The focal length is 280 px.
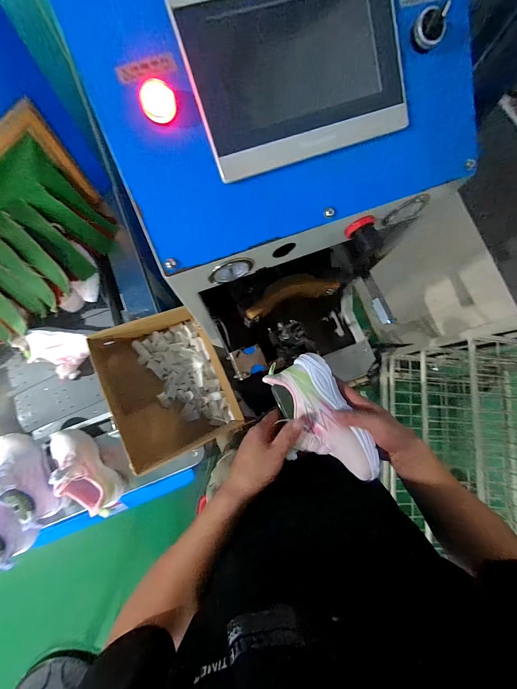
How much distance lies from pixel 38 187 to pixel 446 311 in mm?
1254

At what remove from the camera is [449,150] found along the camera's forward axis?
0.31m

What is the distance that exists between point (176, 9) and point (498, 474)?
142.9 centimetres

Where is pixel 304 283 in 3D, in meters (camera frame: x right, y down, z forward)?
(0.095, -0.126, 0.577)

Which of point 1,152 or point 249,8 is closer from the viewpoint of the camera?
point 249,8

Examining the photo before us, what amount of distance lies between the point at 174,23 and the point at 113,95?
77 millimetres

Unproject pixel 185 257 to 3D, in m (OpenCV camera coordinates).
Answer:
(-0.074, -0.089, 0.286)

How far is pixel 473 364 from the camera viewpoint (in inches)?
31.99

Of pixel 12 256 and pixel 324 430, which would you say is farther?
pixel 12 256

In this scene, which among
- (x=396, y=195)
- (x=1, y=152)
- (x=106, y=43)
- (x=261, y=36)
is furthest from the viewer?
(x=1, y=152)

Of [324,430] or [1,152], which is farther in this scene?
[1,152]

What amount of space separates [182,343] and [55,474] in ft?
1.25

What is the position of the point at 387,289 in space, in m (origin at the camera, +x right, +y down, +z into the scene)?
(0.573, -0.244, 1.241)

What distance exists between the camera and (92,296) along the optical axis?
72.9 centimetres

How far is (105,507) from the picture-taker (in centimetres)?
62.8

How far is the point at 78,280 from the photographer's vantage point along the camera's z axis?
0.71 metres

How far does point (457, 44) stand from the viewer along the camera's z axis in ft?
0.90

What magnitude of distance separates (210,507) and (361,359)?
1.694 ft

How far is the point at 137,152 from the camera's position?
0.829ft

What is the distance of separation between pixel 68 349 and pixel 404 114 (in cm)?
82.3

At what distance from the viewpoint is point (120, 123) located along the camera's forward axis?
243 millimetres

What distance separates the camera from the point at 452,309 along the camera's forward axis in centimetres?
98.3

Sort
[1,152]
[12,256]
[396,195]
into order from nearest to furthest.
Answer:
[396,195]
[1,152]
[12,256]
